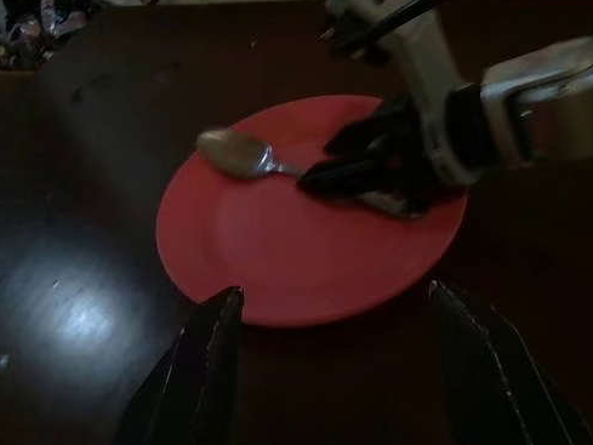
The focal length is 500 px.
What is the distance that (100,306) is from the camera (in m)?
0.336

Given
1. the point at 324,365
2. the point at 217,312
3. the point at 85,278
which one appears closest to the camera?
the point at 217,312

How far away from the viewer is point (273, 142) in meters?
0.411

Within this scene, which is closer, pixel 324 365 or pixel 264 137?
pixel 324 365

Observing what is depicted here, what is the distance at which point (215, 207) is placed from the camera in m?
0.372

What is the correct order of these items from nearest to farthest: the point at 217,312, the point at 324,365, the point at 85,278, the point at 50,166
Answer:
the point at 217,312
the point at 324,365
the point at 85,278
the point at 50,166

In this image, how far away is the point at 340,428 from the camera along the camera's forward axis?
0.802 feet

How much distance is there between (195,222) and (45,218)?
151 mm

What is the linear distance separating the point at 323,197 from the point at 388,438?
0.174 m

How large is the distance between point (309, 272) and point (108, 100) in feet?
1.150

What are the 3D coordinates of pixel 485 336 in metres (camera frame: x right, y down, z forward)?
(0.031, 0.019, 0.081)

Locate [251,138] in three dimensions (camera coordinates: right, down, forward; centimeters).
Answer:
(-3.7, -6.8, 40.3)

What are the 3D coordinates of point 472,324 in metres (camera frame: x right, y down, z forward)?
(0.031, 0.018, 0.085)

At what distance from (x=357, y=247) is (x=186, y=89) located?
297mm

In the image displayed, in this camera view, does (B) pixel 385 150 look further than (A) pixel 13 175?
No

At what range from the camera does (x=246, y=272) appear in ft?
1.049

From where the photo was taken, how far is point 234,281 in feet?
1.024

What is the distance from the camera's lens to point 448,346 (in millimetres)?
95

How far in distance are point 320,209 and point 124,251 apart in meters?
0.150

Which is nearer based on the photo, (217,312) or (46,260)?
(217,312)

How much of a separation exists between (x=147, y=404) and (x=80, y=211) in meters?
0.376

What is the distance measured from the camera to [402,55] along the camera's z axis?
264 mm

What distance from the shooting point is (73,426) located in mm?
280
